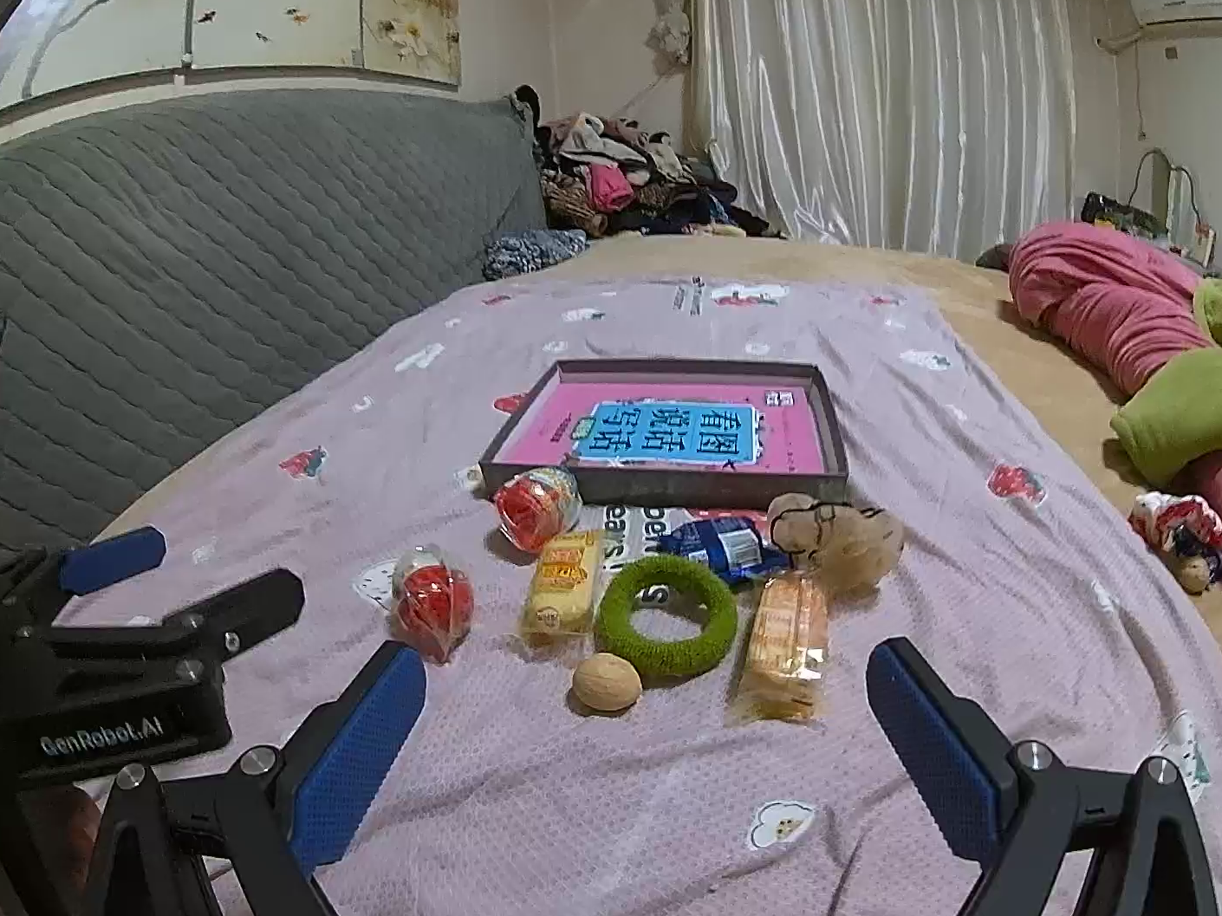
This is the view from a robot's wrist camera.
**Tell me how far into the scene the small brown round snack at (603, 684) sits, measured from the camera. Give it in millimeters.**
About 251 mm.

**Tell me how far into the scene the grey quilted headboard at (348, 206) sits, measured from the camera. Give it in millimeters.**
About 823 mm.

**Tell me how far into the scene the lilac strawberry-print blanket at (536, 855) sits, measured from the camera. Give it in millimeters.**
About 187 mm.

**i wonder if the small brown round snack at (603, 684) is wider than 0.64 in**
Yes.

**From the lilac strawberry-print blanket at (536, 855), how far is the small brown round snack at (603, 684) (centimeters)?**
About 9.3 cm.

